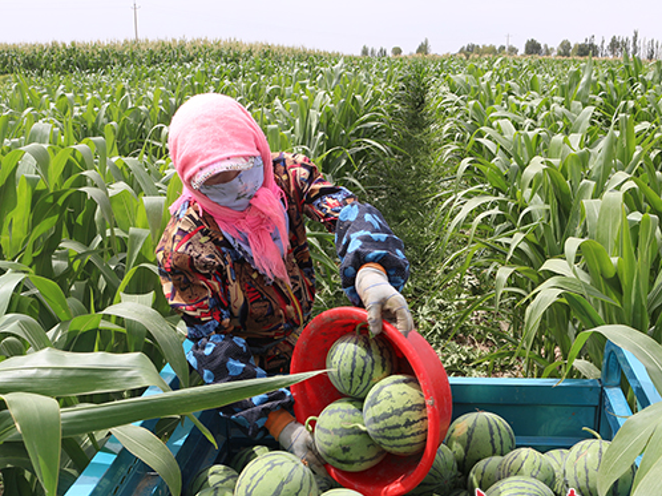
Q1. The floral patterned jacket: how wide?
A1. It measures about 0.56 m.

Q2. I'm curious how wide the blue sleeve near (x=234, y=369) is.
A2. 0.14 m or so.

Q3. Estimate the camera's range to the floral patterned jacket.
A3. The camera is 2.01 m from the floral patterned jacket.

